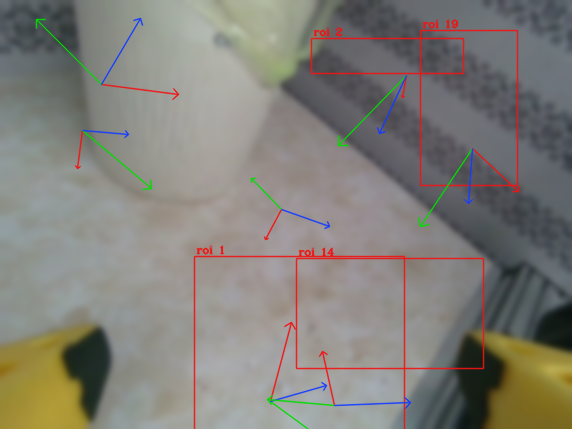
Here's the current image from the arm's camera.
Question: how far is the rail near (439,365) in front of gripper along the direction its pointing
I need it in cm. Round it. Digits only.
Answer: 24

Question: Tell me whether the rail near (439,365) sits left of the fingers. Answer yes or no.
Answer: no

